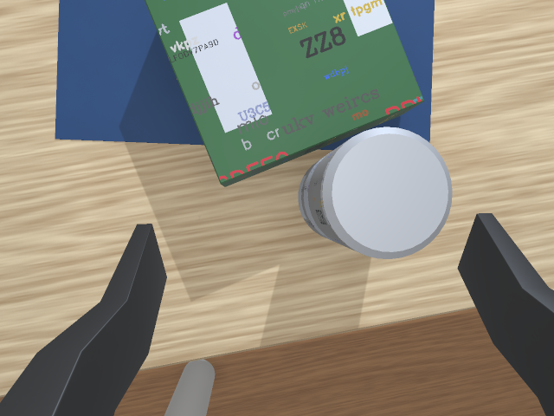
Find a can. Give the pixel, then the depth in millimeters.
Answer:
[378,193], 207 millimeters

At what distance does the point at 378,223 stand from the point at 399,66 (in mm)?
132

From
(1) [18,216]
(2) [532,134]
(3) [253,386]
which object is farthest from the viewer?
(3) [253,386]

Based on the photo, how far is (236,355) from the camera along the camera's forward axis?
1.196 meters

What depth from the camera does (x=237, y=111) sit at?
278mm

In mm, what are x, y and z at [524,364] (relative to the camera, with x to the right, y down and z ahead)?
(59, 37, 101)

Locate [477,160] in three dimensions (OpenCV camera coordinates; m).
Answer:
(0.159, -0.037, 0.335)

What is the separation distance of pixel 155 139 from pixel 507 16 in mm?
293

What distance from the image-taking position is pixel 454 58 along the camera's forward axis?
33.4 centimetres

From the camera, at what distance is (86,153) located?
12.52 inches

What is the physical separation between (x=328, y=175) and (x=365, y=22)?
0.135m

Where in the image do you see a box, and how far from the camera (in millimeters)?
(283, 74), 279 millimeters

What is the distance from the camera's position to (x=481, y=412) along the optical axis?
123.7cm

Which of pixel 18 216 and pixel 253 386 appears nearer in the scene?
pixel 18 216

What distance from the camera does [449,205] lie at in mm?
212

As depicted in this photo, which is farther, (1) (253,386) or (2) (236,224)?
(1) (253,386)

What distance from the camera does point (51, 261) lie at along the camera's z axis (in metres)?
0.317

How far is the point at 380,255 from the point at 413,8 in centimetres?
22.4

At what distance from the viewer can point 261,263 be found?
326 millimetres
